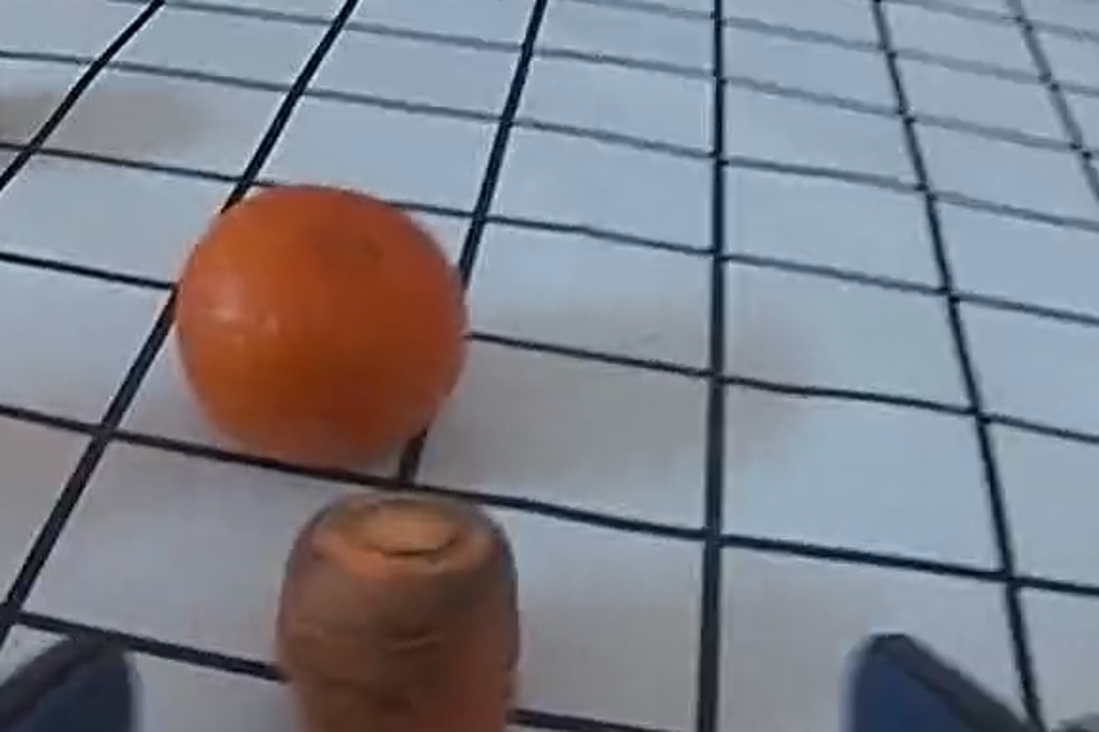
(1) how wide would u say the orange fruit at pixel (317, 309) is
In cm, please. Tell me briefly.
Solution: 4.2 cm or so.
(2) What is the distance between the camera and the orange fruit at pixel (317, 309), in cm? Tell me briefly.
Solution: About 19.7 cm from the camera.
